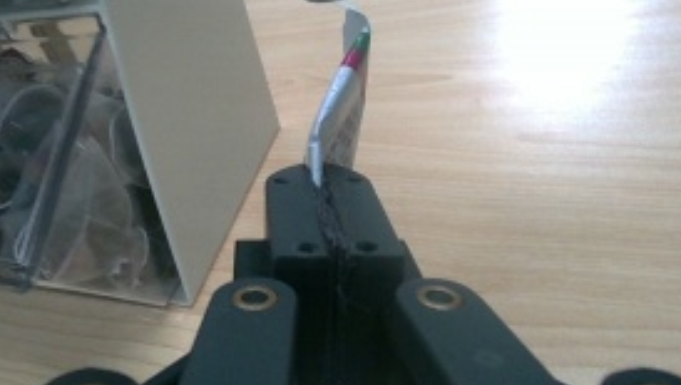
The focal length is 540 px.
the spot at x=98, y=187 vs the spot at x=60, y=363 nearer camera = The spot at x=98, y=187
the spot at x=45, y=353 depth (from camera) = 229 millimetres
farther target (the spot at x=530, y=147, the spot at x=292, y=329) = The spot at x=530, y=147
the spot at x=388, y=132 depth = 297 millimetres
the spot at x=90, y=117 camera depth = 192 millimetres
distance the spot at x=388, y=132 to the spot at x=90, y=117 = 158 millimetres
point-to-point distance the spot at x=530, y=147–the spot at x=60, y=363 = 239 millimetres
